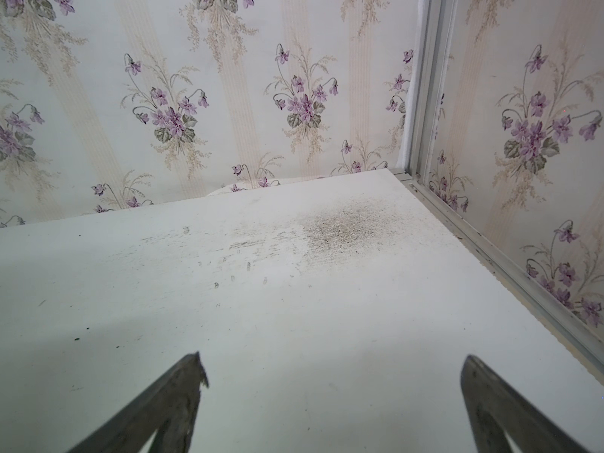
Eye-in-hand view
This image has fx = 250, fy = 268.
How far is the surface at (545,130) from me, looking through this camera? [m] 0.264 m
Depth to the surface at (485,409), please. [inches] 2.9 in
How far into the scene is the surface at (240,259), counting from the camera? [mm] 326 mm
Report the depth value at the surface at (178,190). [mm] 516 mm
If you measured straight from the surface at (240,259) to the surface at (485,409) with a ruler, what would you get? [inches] 11.2 in
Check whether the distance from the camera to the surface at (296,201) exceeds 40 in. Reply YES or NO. NO
